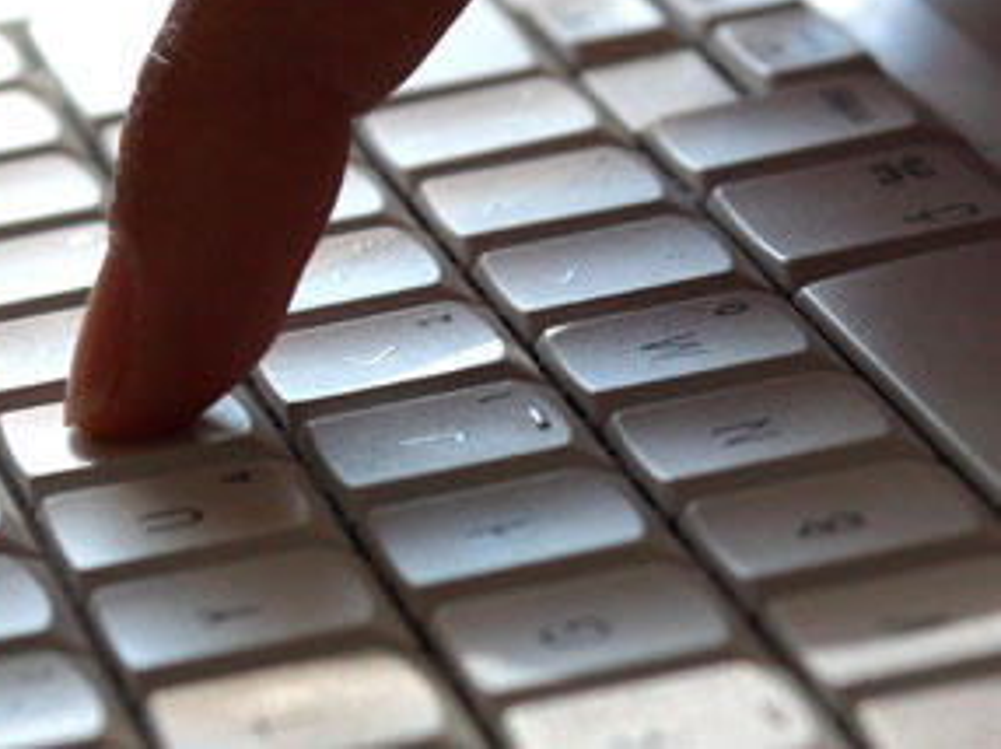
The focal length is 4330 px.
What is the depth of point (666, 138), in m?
0.290
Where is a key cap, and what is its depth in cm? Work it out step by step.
Location: (239, 617)
Opposite edges: (99, 631), (383, 600)
Apparent span = √((383 - 99)² + (631 - 600)²) = 286 px
Real span ≈ 1.6 cm
Depth = focal length · real span / apparent span = 4330 · 1.6 / 286 = 24.2 cm
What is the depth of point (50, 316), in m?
0.275
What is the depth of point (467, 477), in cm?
25.3
